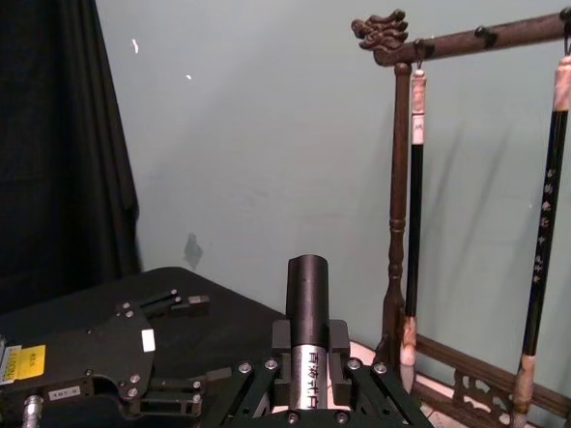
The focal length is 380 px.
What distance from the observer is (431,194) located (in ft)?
1.273

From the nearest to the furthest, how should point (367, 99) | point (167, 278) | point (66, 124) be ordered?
point (367, 99), point (167, 278), point (66, 124)

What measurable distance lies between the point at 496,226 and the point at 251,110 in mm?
357

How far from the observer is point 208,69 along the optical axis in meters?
0.600

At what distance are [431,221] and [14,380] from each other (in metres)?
0.370

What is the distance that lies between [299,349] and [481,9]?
13.18 inches

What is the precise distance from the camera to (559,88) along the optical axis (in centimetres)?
20.2

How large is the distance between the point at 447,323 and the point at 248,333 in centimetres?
26.2

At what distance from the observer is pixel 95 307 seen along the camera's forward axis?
2.054ft

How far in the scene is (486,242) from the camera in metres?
0.359

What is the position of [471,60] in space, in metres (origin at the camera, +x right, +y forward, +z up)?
(0.167, 0.337, 0.139)

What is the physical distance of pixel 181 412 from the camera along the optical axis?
25.9 cm

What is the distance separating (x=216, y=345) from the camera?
19.92 inches

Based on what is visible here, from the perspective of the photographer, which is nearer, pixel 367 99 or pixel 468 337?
pixel 468 337

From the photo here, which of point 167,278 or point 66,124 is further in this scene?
point 66,124

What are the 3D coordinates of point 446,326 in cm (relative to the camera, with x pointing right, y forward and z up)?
(17.3, 40.4, -12.0)

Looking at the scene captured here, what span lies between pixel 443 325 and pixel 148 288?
50.4 centimetres

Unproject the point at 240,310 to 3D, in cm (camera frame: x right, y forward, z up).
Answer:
(-7.1, 59.5, -15.1)

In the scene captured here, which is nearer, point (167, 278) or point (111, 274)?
point (167, 278)

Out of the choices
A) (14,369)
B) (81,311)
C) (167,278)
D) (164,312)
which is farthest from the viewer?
(167,278)

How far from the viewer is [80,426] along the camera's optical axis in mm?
380

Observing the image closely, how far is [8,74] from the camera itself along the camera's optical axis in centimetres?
71.6

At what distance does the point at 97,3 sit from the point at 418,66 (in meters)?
0.818
